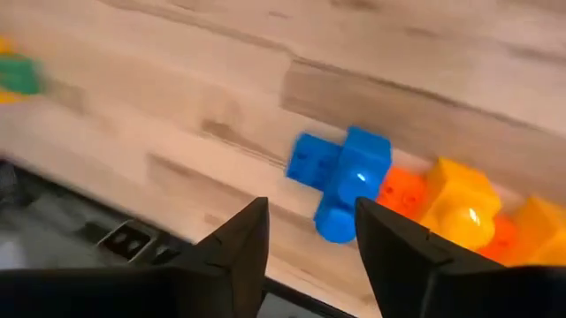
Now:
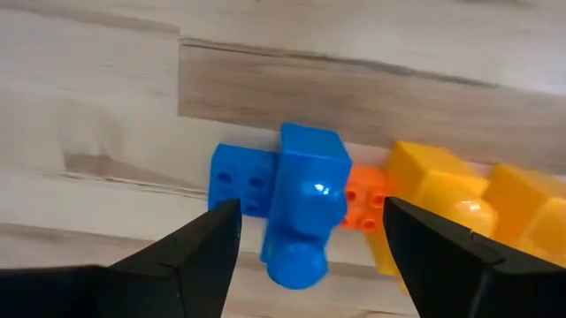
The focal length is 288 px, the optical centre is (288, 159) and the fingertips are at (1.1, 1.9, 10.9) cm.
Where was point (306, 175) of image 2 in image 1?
[355, 166]
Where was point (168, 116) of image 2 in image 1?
[271, 107]
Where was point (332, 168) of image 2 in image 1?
[374, 165]
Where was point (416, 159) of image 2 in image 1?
[446, 173]
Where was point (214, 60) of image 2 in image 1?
[313, 74]
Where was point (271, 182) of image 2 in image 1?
[332, 166]
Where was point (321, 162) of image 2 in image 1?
[368, 159]
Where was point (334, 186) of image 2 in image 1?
[372, 178]
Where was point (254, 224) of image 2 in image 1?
[314, 194]
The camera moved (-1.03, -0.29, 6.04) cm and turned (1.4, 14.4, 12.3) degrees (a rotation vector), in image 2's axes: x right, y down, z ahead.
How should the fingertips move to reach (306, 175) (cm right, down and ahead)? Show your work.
In image 1: (355, 166)
Lens distortion: small
Corrected for the turn = (355, 166) rotated by (-1.4, -14.4, -12.3) degrees = (283, 166)
Disparity in x = 283 - 306 = -23 px
Pixels from centre = 283 - 288 = -5 px
Depth = (focal length * move right - pixels from centre * move ahead) / disparity = (288 * (-1.03) - (-5) * 6.04) / (-23) = (-296.64 - (-30.2)) / (-23) = -266.44 / (-23) = 11.6 cm
Right of the camera = (x - centre x) * depth / focal length = (306 - 288) * 11.6 / 288 = 0.7 cm
Down from the camera = (y - centre y) * depth / focal length = (175 - 159) * 11.6 / 288 = 0.6 cm
Offset = (right, down, depth) - fingertips = (0.7, 0.6, 11.6) - (1.1, 1.9, 10.9) = (-0.4, -1.3, 0.7) cm
Would the fingertips close on that exact spot? maybe
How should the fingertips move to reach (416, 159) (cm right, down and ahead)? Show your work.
In image 1: (446, 173)
Lens distortion: small
Corrected for the turn = (446, 173) rotated by (-1.4, -14.4, -12.3) degrees = (362, 155)
Disparity in x = 362 - 416 = -54 px
Pixels from centre = 362 - 288 = 74 px
Depth = (focal length * move right - pixels from centre * move ahead) / disparity = (288 * (-1.03) - 74 * 6.04) / (-54) = (-296.64 - 446.96) / (-54) = -743.6 / (-54) = 13.8 cm
Right of the camera = (x - centre x) * depth / focal length = (416 - 288) * 13.8 / 288 = 6.1 cm
Down from the camera = (y - centre y) * depth / focal length = (159 - 159) * 13.8 / 288 = 0.0 cm
Offset = (right, down, depth) - fingertips = (6.1, 0.0, 13.8) - (1.1, 1.9, 10.9) = (5.0, -1.9, 2.9) cm
Would the fingertips close on that exact spot? no
